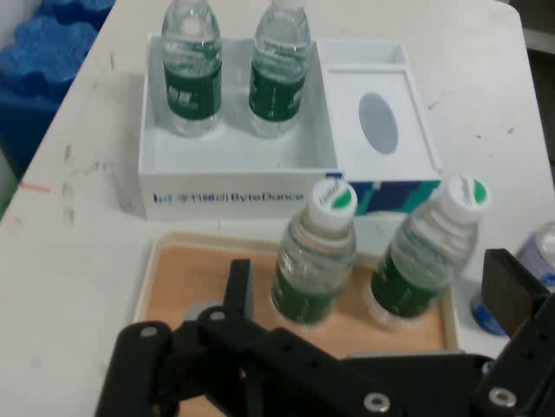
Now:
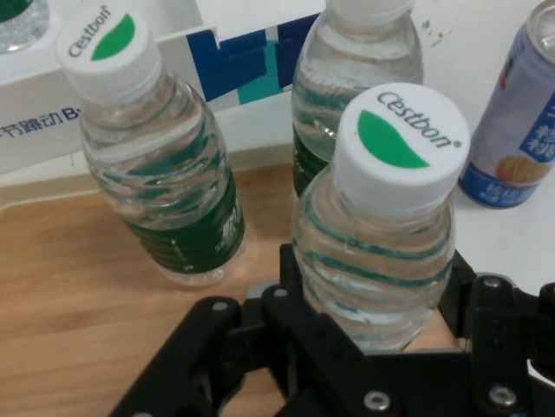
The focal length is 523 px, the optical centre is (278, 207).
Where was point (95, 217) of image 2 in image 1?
[230, 267]
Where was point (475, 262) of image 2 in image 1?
hidden
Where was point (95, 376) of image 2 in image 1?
hidden
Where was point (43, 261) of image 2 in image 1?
[192, 287]
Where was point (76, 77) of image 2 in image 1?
[319, 213]
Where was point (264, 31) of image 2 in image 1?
[372, 182]
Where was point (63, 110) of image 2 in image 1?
[233, 195]
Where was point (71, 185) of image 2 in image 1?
[219, 241]
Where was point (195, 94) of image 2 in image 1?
[352, 225]
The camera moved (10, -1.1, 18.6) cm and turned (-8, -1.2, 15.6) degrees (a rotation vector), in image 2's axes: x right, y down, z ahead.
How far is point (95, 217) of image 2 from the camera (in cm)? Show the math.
In image 1: (230, 267)
Lens distortion: small
With the camera's turn undone = (230, 267) rotated by (8, 1.2, -15.6) degrees = (249, 204)
Disparity in x = 249 - 95 = 154 px
Pixels from centre = 249 - 278 = -29 px
Depth = (focal length * move right - pixels from centre * move ahead) / disparity = (523 * 10 - (-29) * 18.6) / 154 = (5230 - (-539.4)) / 154 = 5769.4 / 154 = 37.5 cm
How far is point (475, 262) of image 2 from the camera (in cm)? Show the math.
In image 1: hidden, so can't triangulate
Depth by eye: about 35.5 cm
